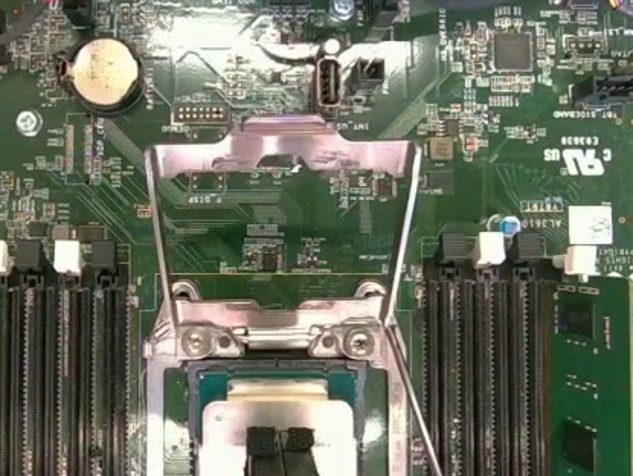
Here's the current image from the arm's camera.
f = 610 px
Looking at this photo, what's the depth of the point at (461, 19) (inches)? 7.4
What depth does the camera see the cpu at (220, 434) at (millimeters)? 166
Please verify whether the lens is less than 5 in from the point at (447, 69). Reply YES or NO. NO
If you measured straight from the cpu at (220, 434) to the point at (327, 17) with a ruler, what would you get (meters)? 0.126
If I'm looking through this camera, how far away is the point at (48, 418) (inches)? 6.7
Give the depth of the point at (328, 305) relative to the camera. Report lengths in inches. 7.0
